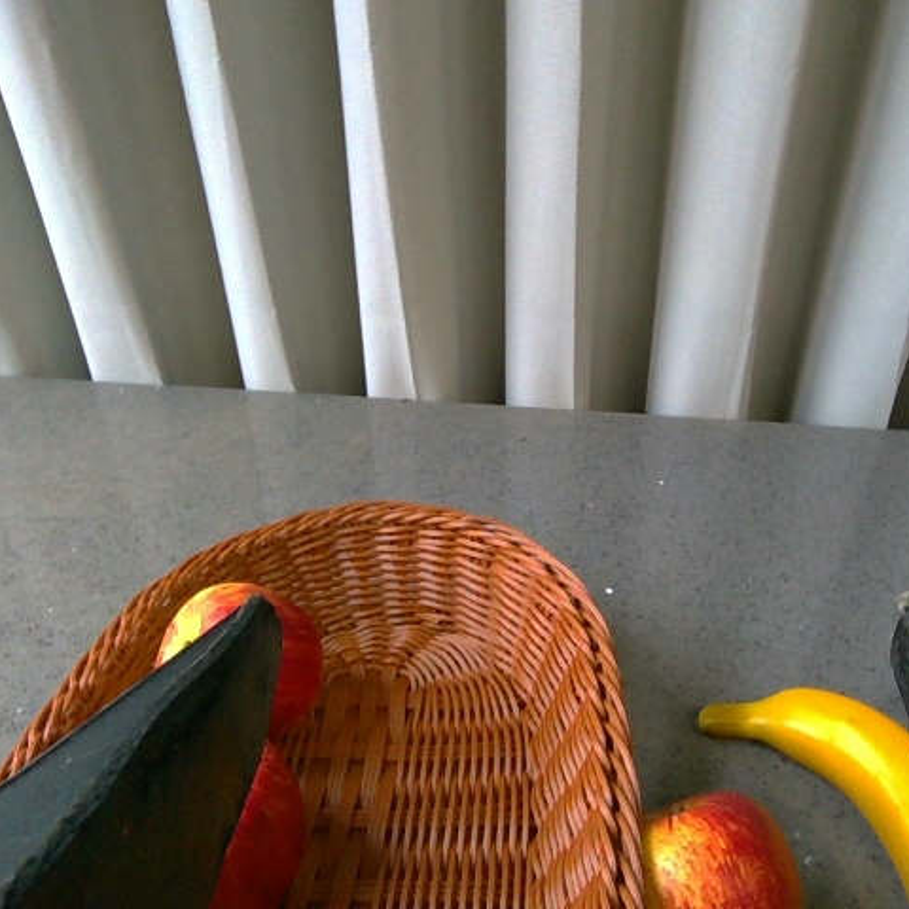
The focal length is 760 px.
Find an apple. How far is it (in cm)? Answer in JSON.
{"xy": [718, 856], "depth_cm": 25.5}
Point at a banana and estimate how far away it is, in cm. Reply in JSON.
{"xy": [860, 775], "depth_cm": 33.7}
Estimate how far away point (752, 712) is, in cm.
37.5
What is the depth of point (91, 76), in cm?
58.4
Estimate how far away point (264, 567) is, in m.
0.409
